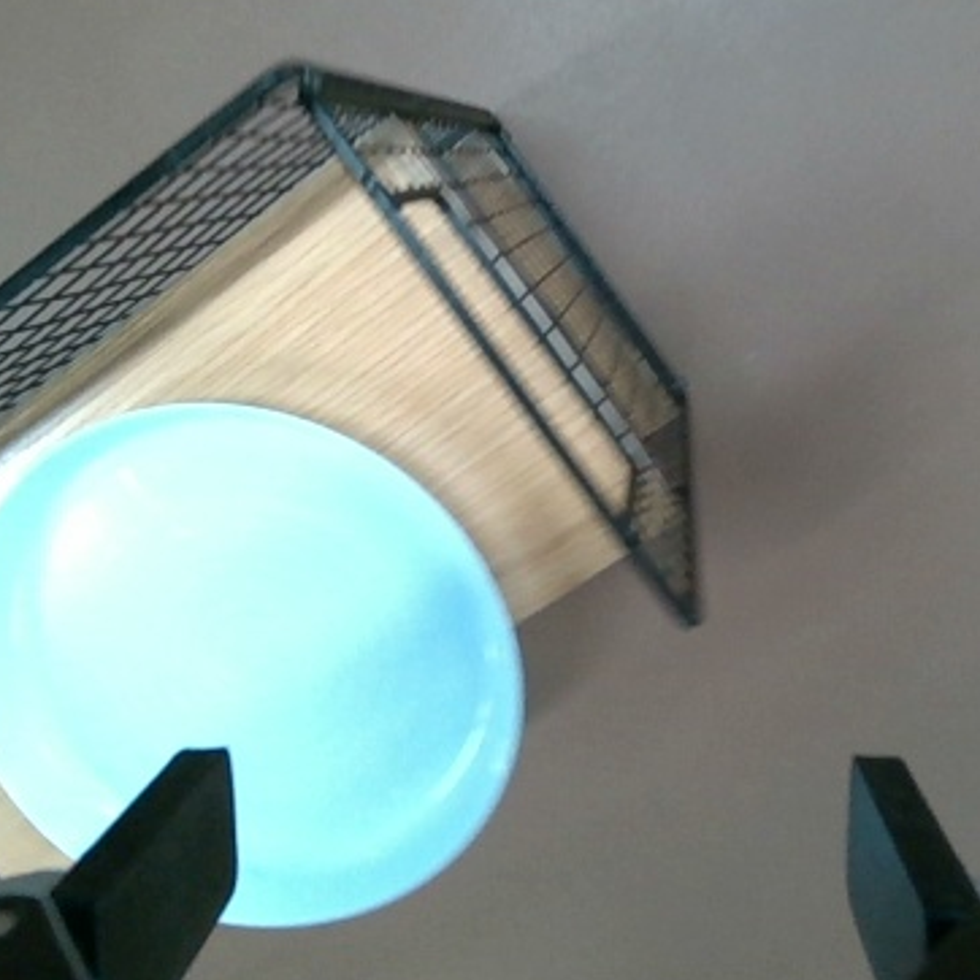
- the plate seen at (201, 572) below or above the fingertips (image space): above
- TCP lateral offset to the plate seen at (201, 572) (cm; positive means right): -12.6
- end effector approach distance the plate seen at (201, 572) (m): 0.181
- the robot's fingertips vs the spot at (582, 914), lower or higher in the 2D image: higher
